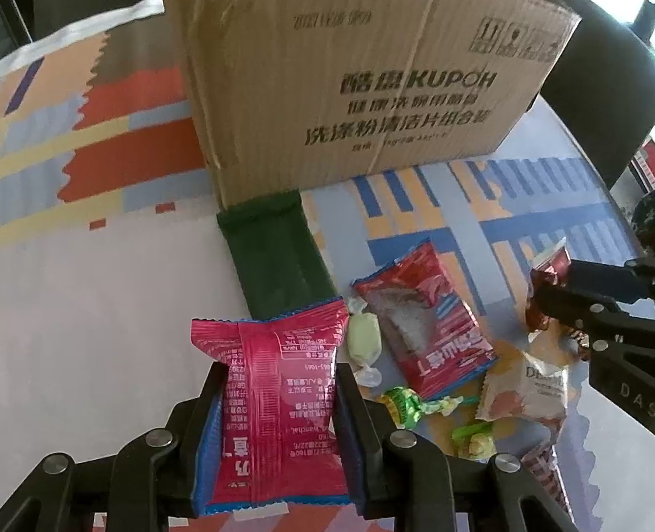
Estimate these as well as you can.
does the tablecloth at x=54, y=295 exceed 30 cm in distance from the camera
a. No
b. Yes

a

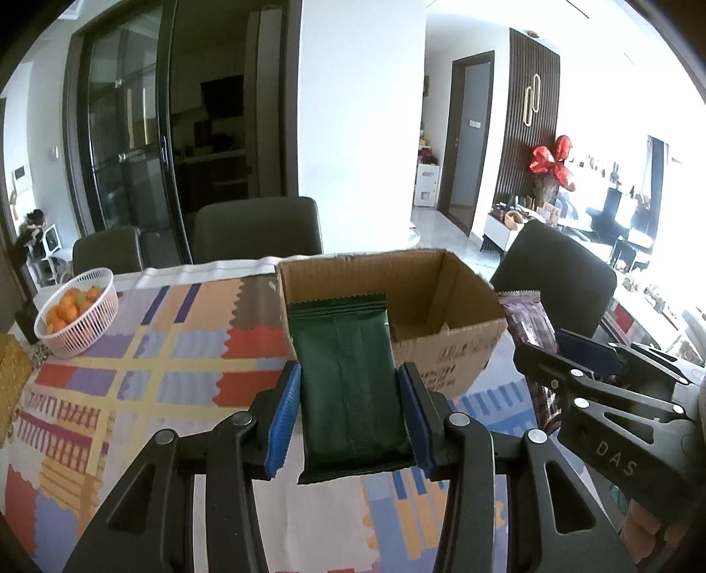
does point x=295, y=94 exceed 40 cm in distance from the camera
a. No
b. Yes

b

